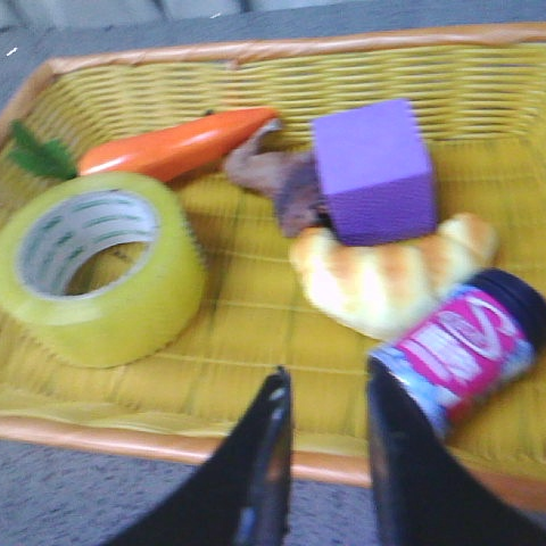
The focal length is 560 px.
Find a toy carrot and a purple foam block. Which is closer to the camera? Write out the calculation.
Toy carrot: pixel (176, 141), depth ~ 38.2 cm
Purple foam block: pixel (374, 171), depth ~ 30.4 cm
Comparison: 30.4 < 38.2
Answer: purple foam block
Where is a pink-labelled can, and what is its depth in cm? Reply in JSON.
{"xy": [466, 347], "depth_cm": 24.4}
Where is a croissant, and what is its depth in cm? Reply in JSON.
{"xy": [393, 274], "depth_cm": 28.4}
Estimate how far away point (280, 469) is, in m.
0.094
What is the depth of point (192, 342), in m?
0.328
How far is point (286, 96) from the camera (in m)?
0.394
